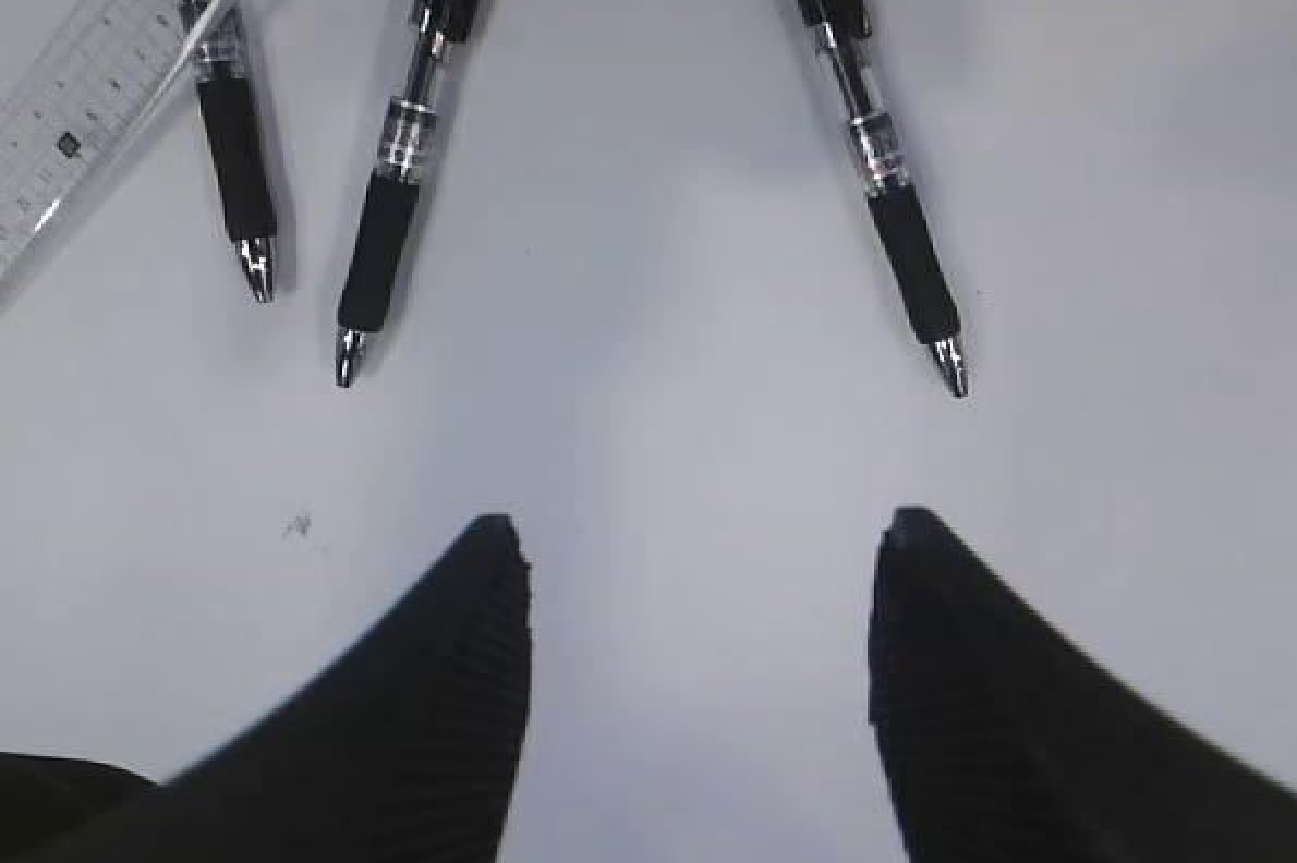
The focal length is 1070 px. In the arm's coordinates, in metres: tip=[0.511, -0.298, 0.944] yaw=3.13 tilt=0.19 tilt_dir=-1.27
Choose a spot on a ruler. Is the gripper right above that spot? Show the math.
Ruler: pixel (118, 53)
Where the gripper would land: (715, 272)
Offset right in the picture: about -0.142 m
Offset up in the picture: about 0.053 m
Picture right, in the arm's axes = (cos(yaw), sin(yaw)) = (cos(3.13), sin(3.13)) = (-1.000, 0.012)
Picture up, in the arm's axes = (-sin(yaw), cos(yaw)) = (-0.012, -1.000)
Move = offset right * picture right + offset up * picture up = -0.142 * (-1.000, 0.012) + 0.053 * (-0.012, -1.000) = (0.141, -0.055) m
New position = tip + move = (0.511, -0.298) + (0.141, -0.055) = (0.652, -0.353) m
Length of the move = sqrt(0.141^2 + (-0.055)^2) = 0.151 m
Lined up (within 0.02 m)? 0.151 >= 0.02, so no
